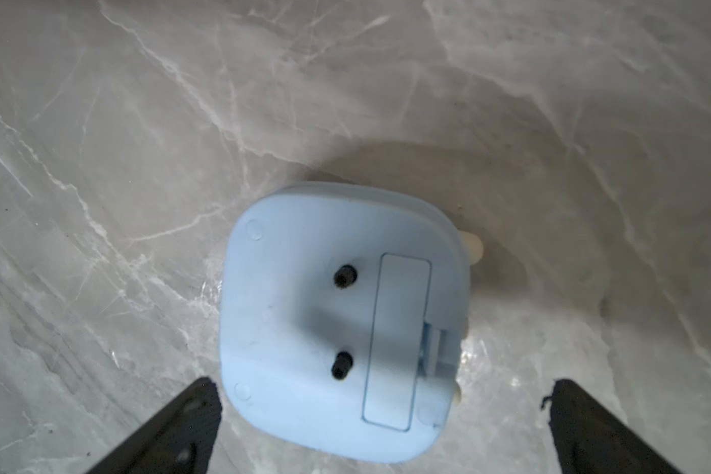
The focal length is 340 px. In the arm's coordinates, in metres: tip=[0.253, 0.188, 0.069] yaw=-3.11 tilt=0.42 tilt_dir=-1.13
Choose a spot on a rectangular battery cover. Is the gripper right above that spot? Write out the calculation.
Rectangular battery cover: pixel (405, 273)
Going straight down, the gripper lands at: (395, 357)
Error right in the image ≈ 0.003 m
Error up in the image ≈ 0.028 m
Image right, in the arm's axes = (cos(yaw), sin(yaw)) = (cos(-3.11), sin(-3.11)) = (-1.000, -0.032)
Image up, in the arm's axes = (-sin(yaw), cos(yaw)) = (0.032, -1.000)
Move = error right × image right + error up × image up = 0.003 × (-1.000, -0.032) + 0.028 × (0.032, -1.000) = (-0.002, -0.028) m
New position = tip + move = (0.253, 0.188) + (-0.002, -0.028) = (0.251, 0.160) m
Distance to move = √((-0.002)² + (-0.028)²) = 0.028 m
Lined up (within 0.02 m)? 0.028 ≥ 0.02, so no
